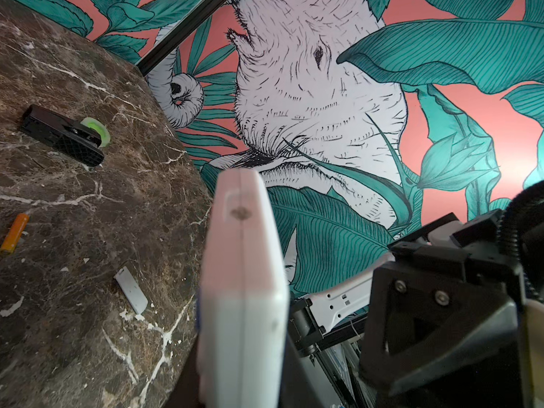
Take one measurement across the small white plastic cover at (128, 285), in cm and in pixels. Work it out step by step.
True size ≈ 6.3 cm
Opposite edges: (119, 270), (144, 311)
Apparent size = √((144 - 119)² + (311 - 270)²) = 48 px
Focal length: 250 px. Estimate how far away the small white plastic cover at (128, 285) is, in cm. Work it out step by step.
Distance = focal length × true size / apparent size = 250 × 6.3 / 48 = 32.8 cm
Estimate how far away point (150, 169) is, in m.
0.54
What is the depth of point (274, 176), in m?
0.78
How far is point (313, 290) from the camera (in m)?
0.79
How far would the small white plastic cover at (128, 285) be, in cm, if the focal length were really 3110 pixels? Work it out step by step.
Distance = focal length × true size / apparent size = 3110 × 6.3 / 48 = 408.2 cm
